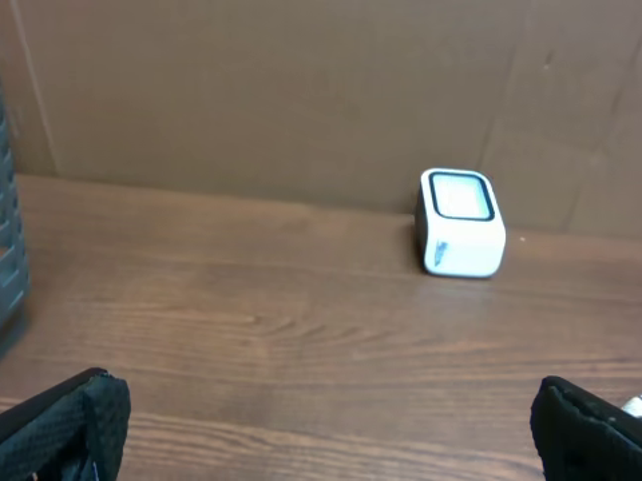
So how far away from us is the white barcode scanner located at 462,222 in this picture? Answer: 49.2 centimeters
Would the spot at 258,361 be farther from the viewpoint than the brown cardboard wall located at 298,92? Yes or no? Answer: No
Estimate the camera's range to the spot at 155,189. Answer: 68.8 centimeters
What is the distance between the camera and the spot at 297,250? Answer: 53.7 centimeters
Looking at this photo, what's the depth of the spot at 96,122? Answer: 64.5 centimeters
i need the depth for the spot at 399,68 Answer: 55.1 centimeters
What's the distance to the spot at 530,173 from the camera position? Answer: 59.7 centimeters
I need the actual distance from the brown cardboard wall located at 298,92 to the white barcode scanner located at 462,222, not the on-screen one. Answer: 27.6 centimeters
